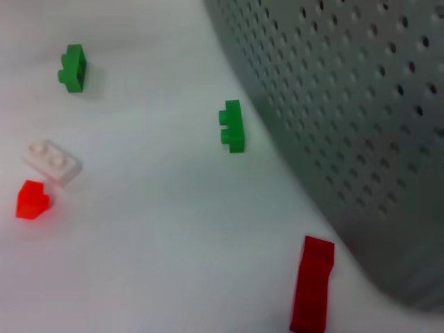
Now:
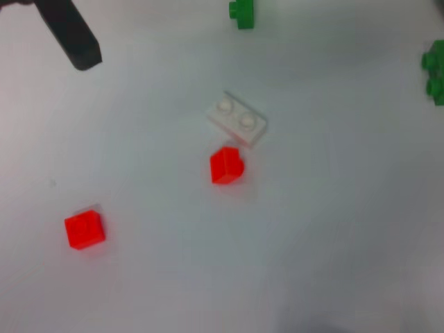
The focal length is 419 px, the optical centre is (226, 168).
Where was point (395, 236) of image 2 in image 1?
[184, 260]
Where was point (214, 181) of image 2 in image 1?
[17, 215]
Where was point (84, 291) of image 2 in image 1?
out of view
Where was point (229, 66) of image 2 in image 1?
[54, 120]
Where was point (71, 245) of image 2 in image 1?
out of view
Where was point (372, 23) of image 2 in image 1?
[184, 92]
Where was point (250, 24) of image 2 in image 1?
[78, 89]
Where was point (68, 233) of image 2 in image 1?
out of view
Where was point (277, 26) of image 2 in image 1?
[103, 91]
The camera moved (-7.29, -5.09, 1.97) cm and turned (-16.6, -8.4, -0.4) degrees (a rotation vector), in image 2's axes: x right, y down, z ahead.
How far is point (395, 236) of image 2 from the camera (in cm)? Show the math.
Match in image 1: (184, 260)
Lens distortion: small
With the camera's turn undone = (184, 260) rotated by (16.6, 8.4, 0.4) degrees = (246, 137)
Disparity in x = 246 - 395 = -149 px
Pixels from centre = 246 - 226 = 20 px
Depth = (focal length × move right - pixels from centre × move ahead) / disparity = (419 × (-7.29) - 20 × 1.97) / (-149) = (-3054.51 - 39.4) / (-149) = -3093.91 / (-149) = 20.8 cm
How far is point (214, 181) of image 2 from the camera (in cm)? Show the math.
Match in image 1: (17, 215)
Lens distortion: small
With the camera's turn undone = (17, 215) rotated by (16.6, 8.4, 0.4) degrees = (88, 92)
Disparity in x = 88 - 214 = -126 px
Pixels from centre = 88 - 226 = -138 px
Depth = (focal length × move right - pixels from centre × move ahead) / disparity = (419 × (-7.29) - (-138) × 1.97) / (-126) = (-3054.51 - (-271.86)) / (-126) = -2782.65 / (-126) = 22.1 cm
